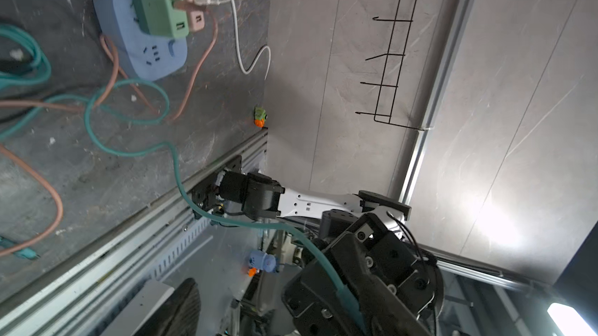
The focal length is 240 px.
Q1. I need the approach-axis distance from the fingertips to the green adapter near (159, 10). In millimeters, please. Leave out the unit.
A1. 209

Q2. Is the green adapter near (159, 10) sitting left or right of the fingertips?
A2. left

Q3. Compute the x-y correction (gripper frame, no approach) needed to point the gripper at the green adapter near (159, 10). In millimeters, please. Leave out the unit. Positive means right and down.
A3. -120, -105

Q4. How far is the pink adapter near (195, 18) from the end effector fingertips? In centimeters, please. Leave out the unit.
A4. 28.2

